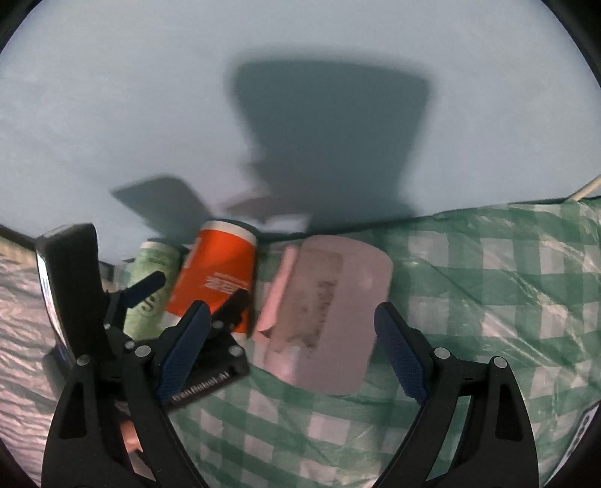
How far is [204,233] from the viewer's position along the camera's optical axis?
190 mm

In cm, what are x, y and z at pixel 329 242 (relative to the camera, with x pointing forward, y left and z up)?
(11.6, -1.9, 0.1)

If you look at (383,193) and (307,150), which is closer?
(307,150)

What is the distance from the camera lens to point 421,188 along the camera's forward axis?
0.432 ft

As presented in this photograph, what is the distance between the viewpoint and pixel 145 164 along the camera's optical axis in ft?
0.369

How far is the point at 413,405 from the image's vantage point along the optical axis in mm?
122

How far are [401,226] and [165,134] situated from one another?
167mm

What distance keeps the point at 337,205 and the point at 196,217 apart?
118 millimetres

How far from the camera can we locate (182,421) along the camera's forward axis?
8.05 inches

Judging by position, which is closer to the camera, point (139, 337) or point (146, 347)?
point (146, 347)

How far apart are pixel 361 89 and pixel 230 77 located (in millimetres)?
49

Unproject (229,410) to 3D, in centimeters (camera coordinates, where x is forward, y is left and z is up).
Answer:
(18.3, 6.2, -16.7)

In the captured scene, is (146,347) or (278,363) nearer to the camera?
(146,347)

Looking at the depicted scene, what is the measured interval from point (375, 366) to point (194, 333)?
0.417 ft

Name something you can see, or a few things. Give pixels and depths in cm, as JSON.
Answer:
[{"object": "pink mug", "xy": [326, 311], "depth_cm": 10.3}, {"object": "green checked cloth", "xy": [469, 285], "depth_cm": 12.8}, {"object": "green cup", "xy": [153, 261], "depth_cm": 24.6}, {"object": "orange cup", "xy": [213, 273], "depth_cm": 17.2}]

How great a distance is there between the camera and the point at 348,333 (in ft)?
0.339

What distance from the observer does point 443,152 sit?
95 millimetres

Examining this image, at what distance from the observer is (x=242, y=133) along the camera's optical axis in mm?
96
